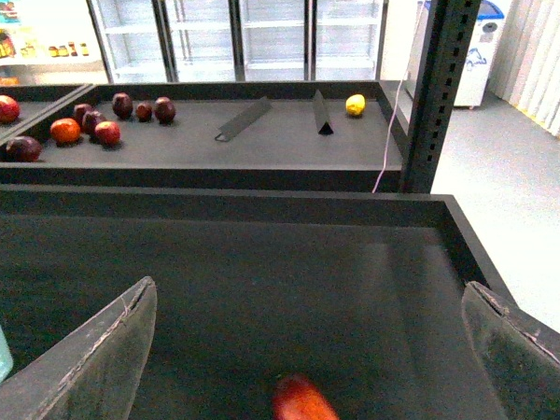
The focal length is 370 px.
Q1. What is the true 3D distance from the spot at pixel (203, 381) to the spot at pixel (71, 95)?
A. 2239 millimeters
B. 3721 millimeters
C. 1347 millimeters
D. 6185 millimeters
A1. C

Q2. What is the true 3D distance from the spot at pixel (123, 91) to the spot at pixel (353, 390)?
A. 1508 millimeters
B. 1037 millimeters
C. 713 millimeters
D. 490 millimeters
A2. A

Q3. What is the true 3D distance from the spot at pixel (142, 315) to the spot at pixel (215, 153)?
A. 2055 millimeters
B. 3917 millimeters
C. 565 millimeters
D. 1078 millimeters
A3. D

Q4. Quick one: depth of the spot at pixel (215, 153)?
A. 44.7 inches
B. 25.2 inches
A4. A

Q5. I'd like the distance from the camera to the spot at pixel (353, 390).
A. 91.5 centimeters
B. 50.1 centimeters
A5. B

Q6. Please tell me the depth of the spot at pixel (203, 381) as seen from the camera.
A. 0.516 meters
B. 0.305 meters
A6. A

